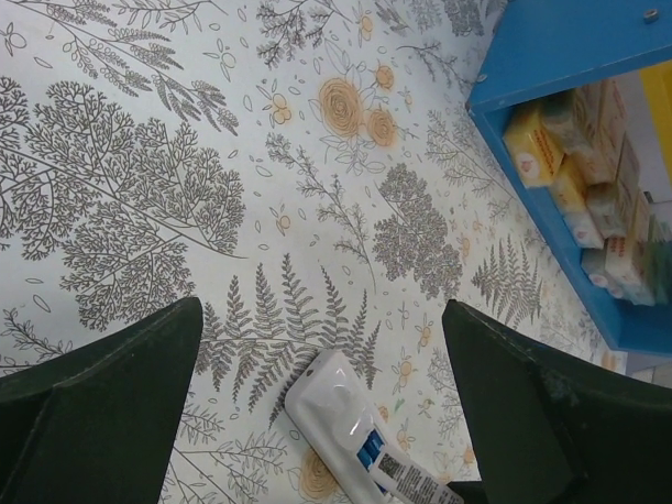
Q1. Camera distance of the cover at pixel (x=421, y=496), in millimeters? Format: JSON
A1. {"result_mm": 247}

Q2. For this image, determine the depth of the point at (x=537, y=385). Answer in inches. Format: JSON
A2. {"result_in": 3.4}

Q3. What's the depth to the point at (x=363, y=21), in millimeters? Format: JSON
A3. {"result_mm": 309}

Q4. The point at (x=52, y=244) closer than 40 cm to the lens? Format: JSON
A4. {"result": true}

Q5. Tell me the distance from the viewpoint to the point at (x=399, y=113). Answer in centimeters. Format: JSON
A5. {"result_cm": 33.5}

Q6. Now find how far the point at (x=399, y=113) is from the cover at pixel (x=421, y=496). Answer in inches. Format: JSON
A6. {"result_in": 10.4}

